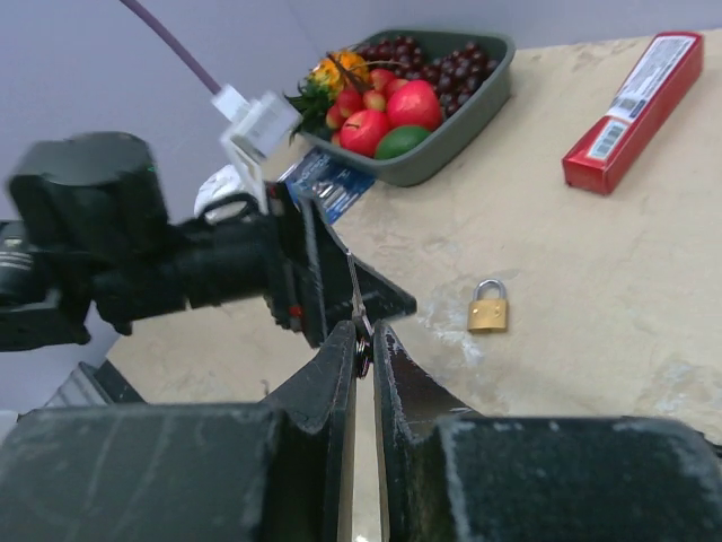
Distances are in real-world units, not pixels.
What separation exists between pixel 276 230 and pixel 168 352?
17.85 inches

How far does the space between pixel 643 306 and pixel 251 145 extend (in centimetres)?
33.3

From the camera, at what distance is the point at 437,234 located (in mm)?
523

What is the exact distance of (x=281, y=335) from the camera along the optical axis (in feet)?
1.82

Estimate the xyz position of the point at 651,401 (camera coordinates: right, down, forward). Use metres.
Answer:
(0.209, 0.092, 0.326)

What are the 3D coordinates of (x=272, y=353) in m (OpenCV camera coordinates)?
(-0.119, 0.093, 0.543)

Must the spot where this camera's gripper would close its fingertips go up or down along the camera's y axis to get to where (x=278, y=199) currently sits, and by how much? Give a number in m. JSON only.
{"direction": "up", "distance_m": 0.068}

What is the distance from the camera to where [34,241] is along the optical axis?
245mm

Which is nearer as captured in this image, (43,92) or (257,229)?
(257,229)

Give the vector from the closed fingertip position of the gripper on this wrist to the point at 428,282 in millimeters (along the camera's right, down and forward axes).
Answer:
(65, -12, 340)

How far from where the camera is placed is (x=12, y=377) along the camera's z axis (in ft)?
2.22

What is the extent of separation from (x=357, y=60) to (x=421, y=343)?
49.7 centimetres

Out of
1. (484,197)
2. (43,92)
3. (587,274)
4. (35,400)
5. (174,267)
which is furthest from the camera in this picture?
(35,400)

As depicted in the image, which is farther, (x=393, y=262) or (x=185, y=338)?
(x=185, y=338)

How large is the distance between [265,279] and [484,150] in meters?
0.38

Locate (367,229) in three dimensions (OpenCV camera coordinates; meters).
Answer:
(-0.004, -0.063, 0.588)

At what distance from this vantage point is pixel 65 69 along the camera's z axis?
627 mm

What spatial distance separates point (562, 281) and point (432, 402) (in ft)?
1.23

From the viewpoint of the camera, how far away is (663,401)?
0.32 metres

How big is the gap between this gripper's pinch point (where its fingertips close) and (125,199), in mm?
165

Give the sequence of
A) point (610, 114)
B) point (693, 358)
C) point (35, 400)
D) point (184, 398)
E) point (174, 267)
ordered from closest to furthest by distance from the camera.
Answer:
1. point (174, 267)
2. point (693, 358)
3. point (610, 114)
4. point (184, 398)
5. point (35, 400)

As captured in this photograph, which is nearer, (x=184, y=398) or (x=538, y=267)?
(x=538, y=267)

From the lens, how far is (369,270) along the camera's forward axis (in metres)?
0.30

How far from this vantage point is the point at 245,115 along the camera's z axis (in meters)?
0.28

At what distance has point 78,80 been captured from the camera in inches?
25.20

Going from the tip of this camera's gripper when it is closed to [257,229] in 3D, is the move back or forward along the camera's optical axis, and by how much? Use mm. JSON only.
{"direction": "forward", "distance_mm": 141}

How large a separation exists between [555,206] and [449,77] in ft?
0.83
